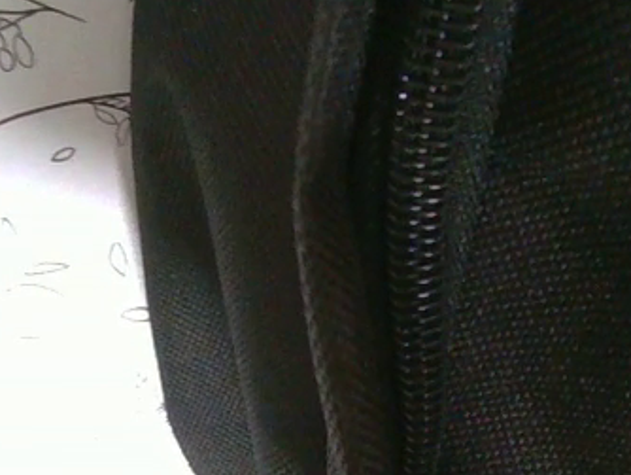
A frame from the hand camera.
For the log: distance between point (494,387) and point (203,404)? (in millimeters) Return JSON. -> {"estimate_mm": 70}
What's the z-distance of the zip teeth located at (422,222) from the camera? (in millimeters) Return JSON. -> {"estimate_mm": 76}
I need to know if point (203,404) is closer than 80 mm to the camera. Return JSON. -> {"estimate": false}
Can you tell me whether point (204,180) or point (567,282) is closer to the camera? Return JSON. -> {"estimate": "point (567,282)"}
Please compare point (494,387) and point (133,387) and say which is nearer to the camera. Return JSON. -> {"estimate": "point (494,387)"}
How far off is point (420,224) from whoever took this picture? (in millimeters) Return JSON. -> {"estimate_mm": 76}
